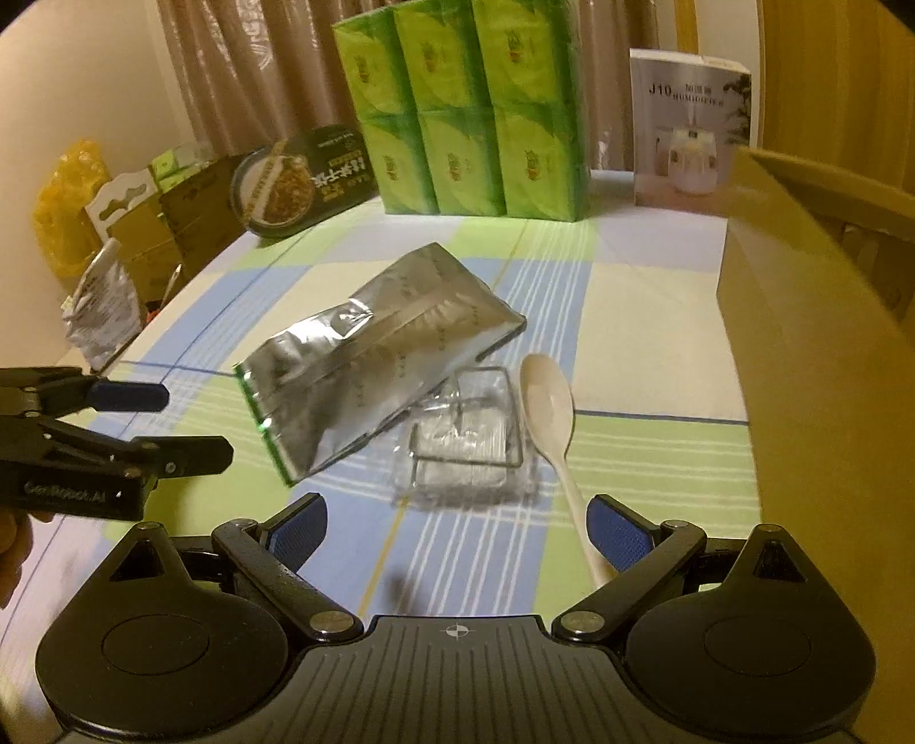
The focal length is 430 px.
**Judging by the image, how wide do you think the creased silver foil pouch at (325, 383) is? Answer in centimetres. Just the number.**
7.2

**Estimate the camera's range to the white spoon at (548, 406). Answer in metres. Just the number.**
0.246

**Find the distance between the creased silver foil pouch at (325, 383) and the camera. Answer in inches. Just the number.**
9.4

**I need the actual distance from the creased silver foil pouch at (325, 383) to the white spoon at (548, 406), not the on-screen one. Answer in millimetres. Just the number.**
129

